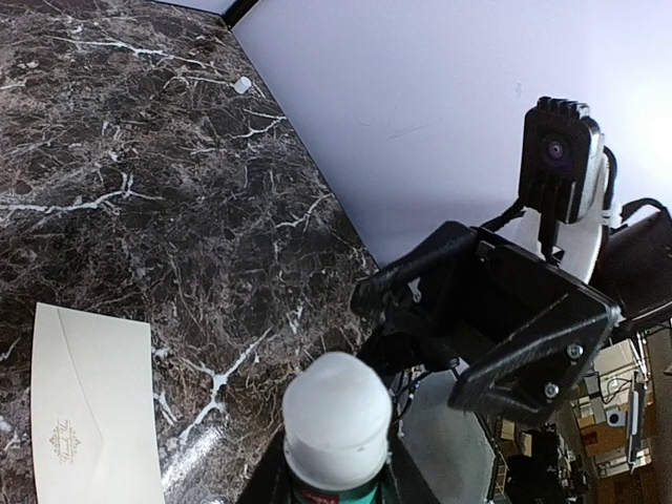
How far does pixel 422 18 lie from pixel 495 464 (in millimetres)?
1030

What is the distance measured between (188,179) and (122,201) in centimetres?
10.0

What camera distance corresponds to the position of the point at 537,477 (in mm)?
2376

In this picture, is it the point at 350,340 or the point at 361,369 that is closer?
the point at 361,369

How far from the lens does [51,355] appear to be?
0.717 feet

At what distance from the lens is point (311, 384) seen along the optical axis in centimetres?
6.4

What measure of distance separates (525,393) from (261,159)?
50.1 centimetres

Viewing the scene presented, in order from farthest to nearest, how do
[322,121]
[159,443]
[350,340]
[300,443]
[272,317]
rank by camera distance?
1. [322,121]
2. [350,340]
3. [272,317]
4. [159,443]
5. [300,443]

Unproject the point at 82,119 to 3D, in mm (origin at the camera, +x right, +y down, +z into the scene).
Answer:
(-273, -149, 319)

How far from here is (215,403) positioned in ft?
1.054

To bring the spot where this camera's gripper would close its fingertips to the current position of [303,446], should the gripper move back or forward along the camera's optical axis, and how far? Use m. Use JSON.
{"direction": "back", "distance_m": 0.032}

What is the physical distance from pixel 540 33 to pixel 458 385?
2.125 feet

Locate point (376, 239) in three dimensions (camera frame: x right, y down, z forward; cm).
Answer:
(10.3, -2.8, 74.8)

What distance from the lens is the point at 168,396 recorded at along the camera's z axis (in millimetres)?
288

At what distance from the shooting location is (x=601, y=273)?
18.1cm

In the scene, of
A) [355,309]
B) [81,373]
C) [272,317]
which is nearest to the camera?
[355,309]

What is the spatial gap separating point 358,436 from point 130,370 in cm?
28.2

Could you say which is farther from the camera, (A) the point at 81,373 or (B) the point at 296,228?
(B) the point at 296,228

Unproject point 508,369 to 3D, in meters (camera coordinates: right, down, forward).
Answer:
(0.063, 0.040, 0.109)

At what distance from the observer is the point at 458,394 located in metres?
0.105

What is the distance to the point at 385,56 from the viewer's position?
610mm

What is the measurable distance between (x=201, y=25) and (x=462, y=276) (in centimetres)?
67.4

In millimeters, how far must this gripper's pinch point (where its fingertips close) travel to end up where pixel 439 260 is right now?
103

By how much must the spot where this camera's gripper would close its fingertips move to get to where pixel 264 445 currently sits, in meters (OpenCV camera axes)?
(-0.068, 0.148, 0.246)

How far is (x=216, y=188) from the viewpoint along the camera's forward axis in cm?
44.7

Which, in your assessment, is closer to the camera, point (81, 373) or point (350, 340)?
point (81, 373)

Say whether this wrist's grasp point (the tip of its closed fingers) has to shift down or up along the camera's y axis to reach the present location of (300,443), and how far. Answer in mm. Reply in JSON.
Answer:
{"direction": "up", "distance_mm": 19}
